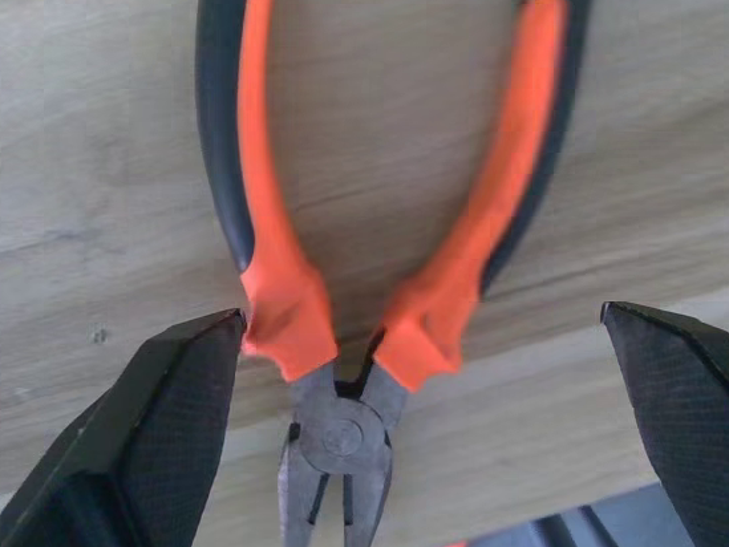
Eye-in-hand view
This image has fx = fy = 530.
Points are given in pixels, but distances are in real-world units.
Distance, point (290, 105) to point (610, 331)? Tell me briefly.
It's about 7.6 cm.

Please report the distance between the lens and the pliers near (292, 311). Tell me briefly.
I'd say 9.9 cm.

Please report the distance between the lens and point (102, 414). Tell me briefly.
Close to 6.6 cm.

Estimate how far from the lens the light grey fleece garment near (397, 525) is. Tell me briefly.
I don't see a light grey fleece garment.

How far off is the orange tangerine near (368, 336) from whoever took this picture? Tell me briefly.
I don't see an orange tangerine.

